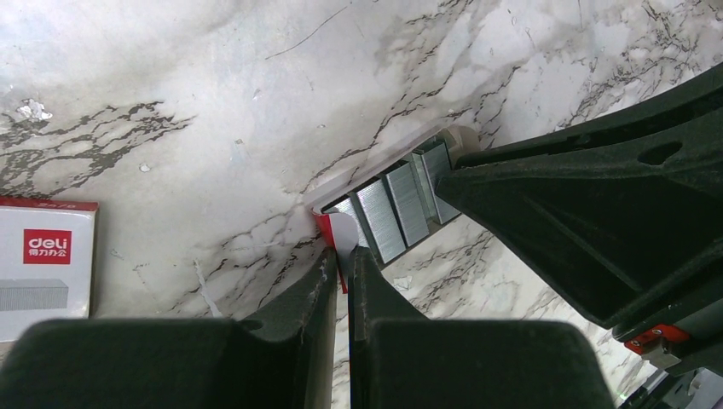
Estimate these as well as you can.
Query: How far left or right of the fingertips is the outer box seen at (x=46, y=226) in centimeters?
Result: left by 7.9
